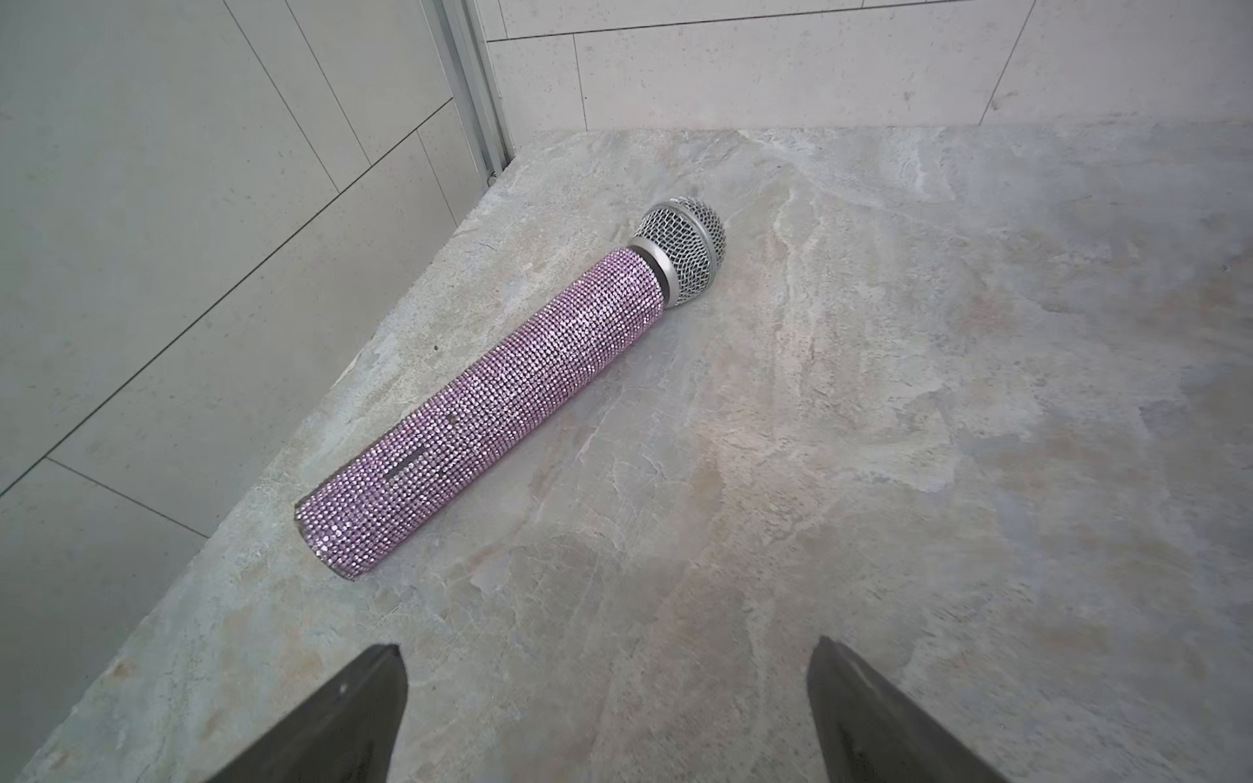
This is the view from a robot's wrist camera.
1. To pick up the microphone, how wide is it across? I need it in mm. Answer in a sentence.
The microphone is roughly 36 mm across.
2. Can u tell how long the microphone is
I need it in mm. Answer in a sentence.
End to end, the microphone spans about 224 mm.
